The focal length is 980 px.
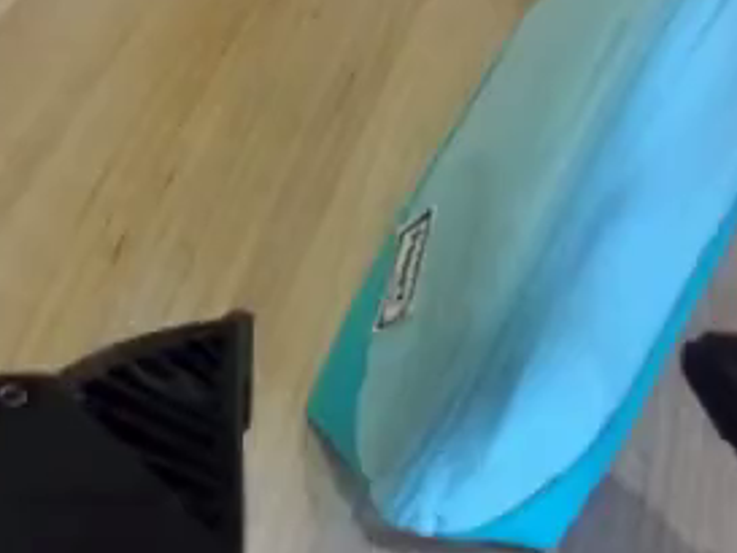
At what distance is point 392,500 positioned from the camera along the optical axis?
0.237 m

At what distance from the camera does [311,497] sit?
0.891ft

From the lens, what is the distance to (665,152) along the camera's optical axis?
0.240 meters

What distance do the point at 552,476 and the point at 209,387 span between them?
13.0 centimetres

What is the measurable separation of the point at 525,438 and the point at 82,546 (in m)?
0.144

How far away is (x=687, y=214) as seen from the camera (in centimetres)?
26.5

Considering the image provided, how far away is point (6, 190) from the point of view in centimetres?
30.7

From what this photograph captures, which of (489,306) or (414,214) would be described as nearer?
(489,306)

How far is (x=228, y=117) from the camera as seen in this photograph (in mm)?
334

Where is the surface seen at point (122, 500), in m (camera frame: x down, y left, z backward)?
(0.027, 0.029, -0.116)

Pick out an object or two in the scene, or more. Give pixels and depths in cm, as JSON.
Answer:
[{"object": "bag", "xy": [587, 246], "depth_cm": 21.5}]

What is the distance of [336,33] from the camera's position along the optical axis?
0.360 metres

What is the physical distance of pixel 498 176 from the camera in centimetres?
23.6

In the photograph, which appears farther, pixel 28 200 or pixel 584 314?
pixel 28 200

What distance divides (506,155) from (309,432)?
0.097 m

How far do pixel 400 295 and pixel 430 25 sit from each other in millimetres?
152

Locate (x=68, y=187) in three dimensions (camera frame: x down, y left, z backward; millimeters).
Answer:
(-29, 97, -311)

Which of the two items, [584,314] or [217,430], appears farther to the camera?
[584,314]
